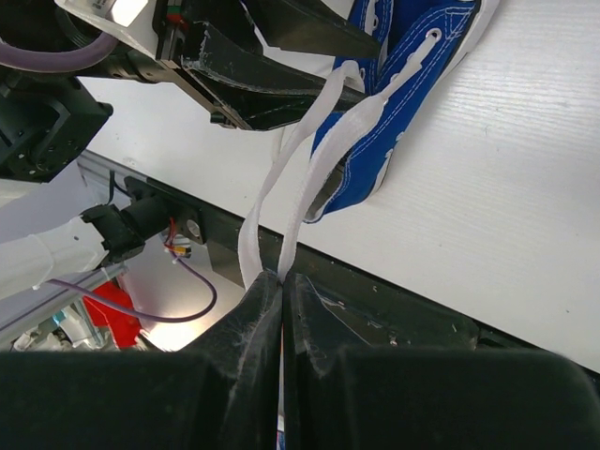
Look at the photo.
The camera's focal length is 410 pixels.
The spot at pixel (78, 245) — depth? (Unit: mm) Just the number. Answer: 522
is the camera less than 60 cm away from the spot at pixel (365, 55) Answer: yes
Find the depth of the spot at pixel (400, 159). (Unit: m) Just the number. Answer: 0.360
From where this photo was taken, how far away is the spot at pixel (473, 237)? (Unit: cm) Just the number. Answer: 35.2
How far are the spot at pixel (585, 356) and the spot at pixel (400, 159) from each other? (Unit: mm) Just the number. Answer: 226
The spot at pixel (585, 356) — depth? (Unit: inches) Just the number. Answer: 13.4
